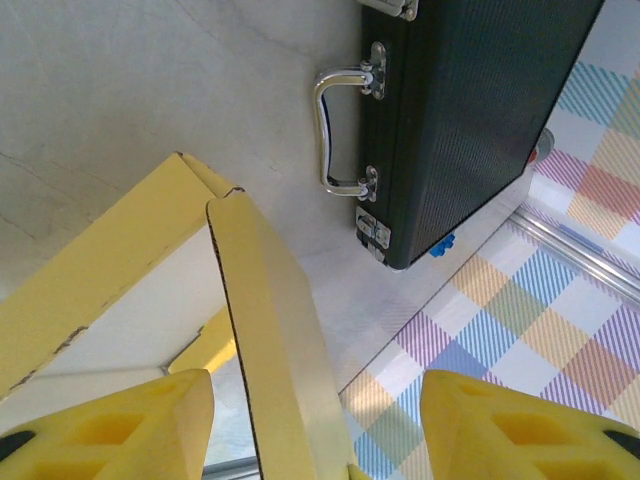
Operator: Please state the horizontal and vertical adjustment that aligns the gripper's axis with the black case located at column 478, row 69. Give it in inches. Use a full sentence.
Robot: The in-plane displacement from the gripper axis to the black case located at column 478, row 69 amounts to 3.9 inches to the right and 2.5 inches up.
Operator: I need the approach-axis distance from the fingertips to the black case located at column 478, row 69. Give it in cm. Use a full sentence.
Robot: The fingertips would come level with the black case located at column 478, row 69 after a forward move of 18.7 centimeters.
